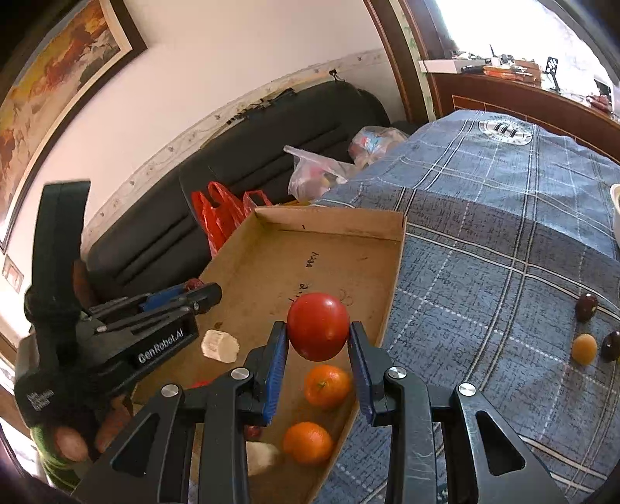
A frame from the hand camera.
i need the depth for the spot at pixel (274, 290)
(Unit: cm) Round it. Leave out the unit.
26
Which of the spot at pixel (151, 349) and the spot at pixel (173, 108) is the camera farther from?
spot at pixel (173, 108)
Less than 30 cm between the lens and the spot at pixel (484, 259)?
yep
Distance, the spot at pixel (151, 349) to the spot at pixel (173, 108), in cm? Round it. Leave out the unit.
134
